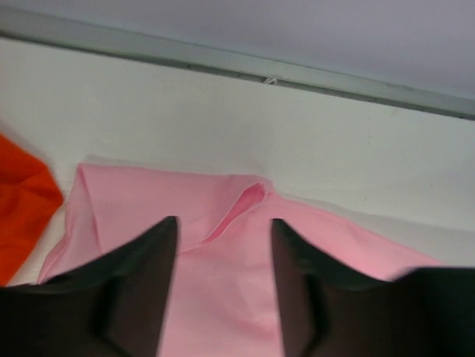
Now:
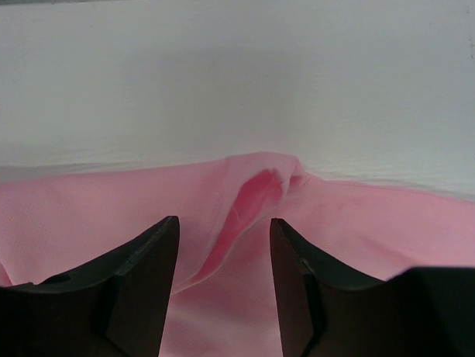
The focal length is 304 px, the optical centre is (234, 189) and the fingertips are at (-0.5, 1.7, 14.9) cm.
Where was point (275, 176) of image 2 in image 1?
[261, 188]
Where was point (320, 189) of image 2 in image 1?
[281, 202]
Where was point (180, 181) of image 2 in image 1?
[199, 183]
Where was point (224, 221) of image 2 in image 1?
[230, 210]
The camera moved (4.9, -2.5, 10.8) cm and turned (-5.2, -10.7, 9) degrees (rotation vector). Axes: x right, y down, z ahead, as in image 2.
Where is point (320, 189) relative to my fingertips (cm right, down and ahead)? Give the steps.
In image 1: (281, 202)
Lens distortion: small
Without the rotation = (281, 202) rotated by (5.2, 10.7, -9) degrees = (341, 162)
Parallax in y = 162 - 189 = -27 px
Pixels from centre = 162 - 189 = -27 px
Depth = (focal length * move down - pixels from centre * move ahead) / parallax = (304 * (-2.5) - (-27) * 10.8) / (-27) = (-760 - (-291.6)) / (-27) = -468.4 / (-27) = 17.3 cm
Right of the camera = (x - centre x) * depth / focal length = (320 - 234) * 17.3 / 304 = 4.9 cm
Down from the camera = (y - centre y) * depth / focal length = (189 - 189) * 17.3 / 304 = 0.0 cm
Offset = (right, down, depth) - fingertips = (4.9, 0.0, 17.3) - (-0.5, 1.7, 14.9) = (5.4, -1.7, 2.4) cm
Between the fingers? no
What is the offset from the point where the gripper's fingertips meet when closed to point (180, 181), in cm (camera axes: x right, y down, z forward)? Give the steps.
In image 1: (199, 183)
Lens distortion: small
Without the rotation = (199, 183) rotated by (5.2, 10.7, -9) degrees = (253, 156)
Parallax in x = 253 - 180 = 73 px
Pixels from centre = 253 - 234 = 19 px
Depth = (focal length * move right - pixels from centre * move ahead) / parallax = (304 * 4.9 - 19 * 10.8) / 73 = (1489.6 - 205.2) / 73 = 1284.4 / 73 = 17.6 cm
Right of the camera = (x - centre x) * depth / focal length = (180 - 234) * 17.6 / 304 = -3.1 cm
Down from the camera = (y - centre y) * depth / focal length = (181 - 189) * 17.6 / 304 = -0.5 cm
Offset = (right, down, depth) - fingertips = (-3.1, -0.5, 17.6) - (-0.5, 1.7, 14.9) = (-2.6, -2.2, 2.7) cm
Between the fingers? no
